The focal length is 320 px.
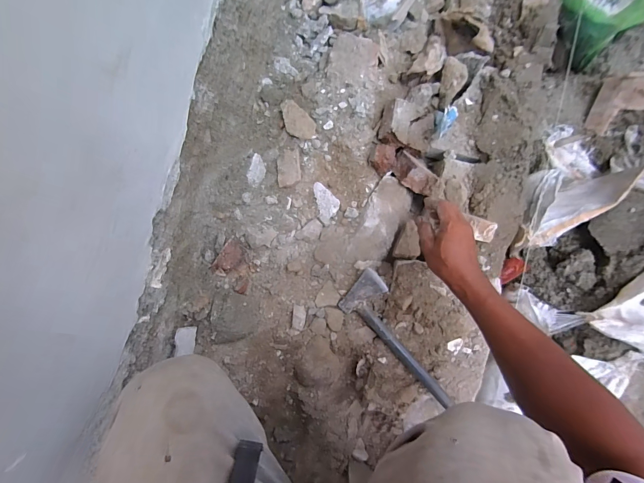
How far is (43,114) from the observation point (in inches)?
10.89

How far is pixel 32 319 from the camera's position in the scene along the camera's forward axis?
0.311m

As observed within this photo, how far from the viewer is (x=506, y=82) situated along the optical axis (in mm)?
617

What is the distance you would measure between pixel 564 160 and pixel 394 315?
0.519 metres

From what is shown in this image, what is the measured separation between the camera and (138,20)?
1.129ft

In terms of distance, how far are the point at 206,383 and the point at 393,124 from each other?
1.816 feet

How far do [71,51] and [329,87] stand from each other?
462 millimetres

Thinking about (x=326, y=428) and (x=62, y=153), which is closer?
(x=62, y=153)

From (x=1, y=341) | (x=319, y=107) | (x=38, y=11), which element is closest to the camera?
(x=38, y=11)

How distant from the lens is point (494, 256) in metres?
0.589

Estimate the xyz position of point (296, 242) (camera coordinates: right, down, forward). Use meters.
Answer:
(-0.050, 0.003, 0.631)

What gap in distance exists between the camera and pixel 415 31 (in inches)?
26.67

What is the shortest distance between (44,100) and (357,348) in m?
0.555

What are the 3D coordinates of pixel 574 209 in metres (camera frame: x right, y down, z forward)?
(0.476, -0.061, 0.599)

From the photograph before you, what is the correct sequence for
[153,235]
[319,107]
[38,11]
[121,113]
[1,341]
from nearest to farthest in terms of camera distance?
[38,11] < [1,341] < [121,113] < [153,235] < [319,107]

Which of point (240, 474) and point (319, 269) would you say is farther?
point (319, 269)

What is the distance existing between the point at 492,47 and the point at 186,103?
60.2 cm

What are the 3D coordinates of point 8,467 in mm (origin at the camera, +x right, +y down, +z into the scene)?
(-323, 233, 327)

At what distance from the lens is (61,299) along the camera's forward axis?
1.106 feet

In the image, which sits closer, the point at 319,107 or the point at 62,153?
the point at 62,153

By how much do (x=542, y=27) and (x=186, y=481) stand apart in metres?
0.903

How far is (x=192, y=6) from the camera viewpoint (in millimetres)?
419

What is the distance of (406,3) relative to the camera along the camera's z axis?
654 mm
